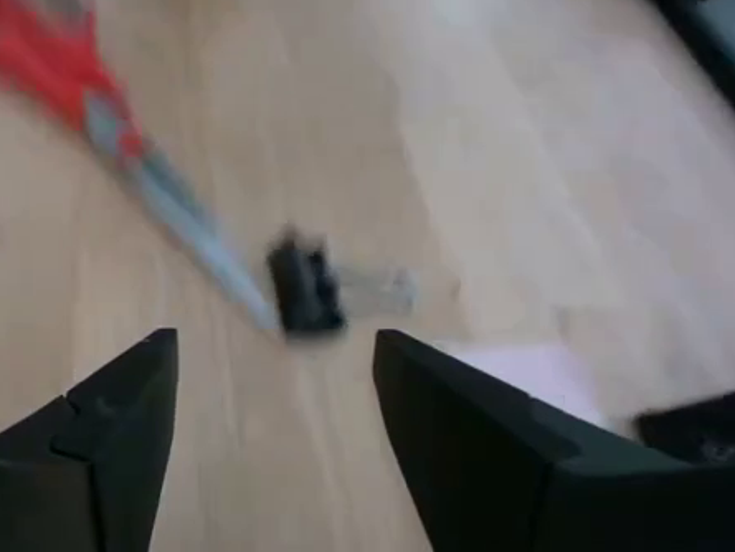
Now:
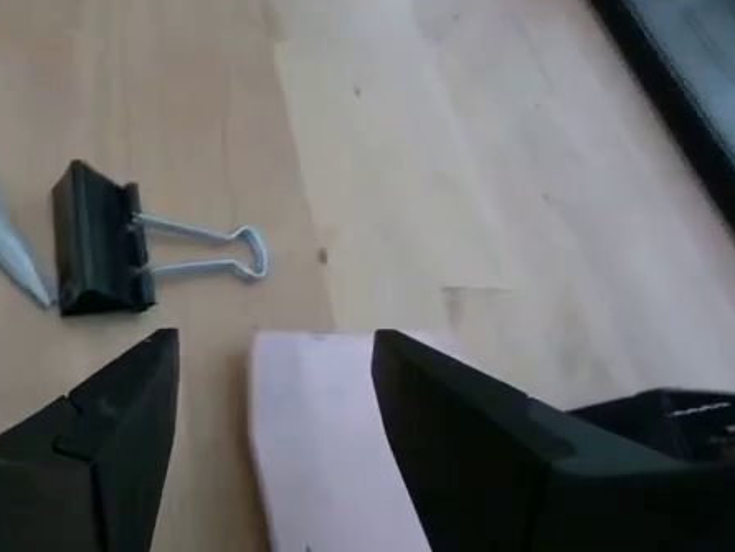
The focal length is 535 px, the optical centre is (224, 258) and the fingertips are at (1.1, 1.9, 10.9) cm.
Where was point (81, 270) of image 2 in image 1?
[295, 308]
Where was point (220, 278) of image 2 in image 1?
[388, 308]
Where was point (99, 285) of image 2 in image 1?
[308, 319]
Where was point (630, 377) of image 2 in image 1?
[727, 376]
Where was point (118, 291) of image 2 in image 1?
[320, 323]
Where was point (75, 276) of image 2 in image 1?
[291, 313]
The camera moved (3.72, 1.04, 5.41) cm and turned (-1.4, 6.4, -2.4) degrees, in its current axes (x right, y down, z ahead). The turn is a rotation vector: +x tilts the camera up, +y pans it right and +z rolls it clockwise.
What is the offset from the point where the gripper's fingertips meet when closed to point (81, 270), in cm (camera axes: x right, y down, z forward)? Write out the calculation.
Same point in image 1: (295, 308)
Lens distortion: small
With the camera's turn undone = (295, 308) rotated by (1.4, -6.4, 2.4) degrees = (233, 296)
Disparity in x = 233 - 81 = 152 px
Pixels from centre = 233 - 224 = 9 px
Depth = (focal length · move right - pixels from centre · move ahead) / disparity = (535 · 3.72 - 9 · 5.41) / 152 = (1990.2 - 48.69) / 152 = 1941.51 / 152 = 12.8 cm
Right of the camera = (x - centre x) · depth / focal length = (81 - 224) · 12.8 / 535 = -3.4 cm
Down from the camera = (y - centre y) · depth / focal length = (270 - 258) · 12.8 / 535 = 0.3 cm
From the fingertips = (right, down, depth) - fingertips = (-3.4, 0.3, 12.8) - (1.1, 1.9, 10.9) = (-4.5, -1.6, 1.9) cm
Would the fingertips close on that exact spot? no
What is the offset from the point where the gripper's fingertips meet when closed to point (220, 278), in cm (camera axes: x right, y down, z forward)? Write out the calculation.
Same point in image 1: (388, 308)
Lens distortion: small
With the camera's turn undone = (388, 308) rotated by (1.4, -6.4, 2.4) degrees = (322, 299)
Disparity in x = 322 - 220 = 102 px
Pixels from centre = 322 - 224 = 98 px
Depth = (focal length · move right - pixels from centre · move ahead) / disparity = (535 · 3.72 - 98 · 5.41) / 102 = (1990.2 - 530.18) / 102 = 1460.02 / 102 = 14.3 cm
Right of the camera = (x - centre x) · depth / focal length = (220 - 224) · 14.3 / 535 = -0.1 cm
Down from the camera = (y - centre y) · depth / focal length = (278 - 258) · 14.3 / 535 = 0.5 cm
From the fingertips = (right, down, depth) - fingertips = (-0.1, 0.5, 14.3) - (1.1, 1.9, 10.9) = (-1.2, -1.4, 3.4) cm
Would the fingertips close on that exact spot? no
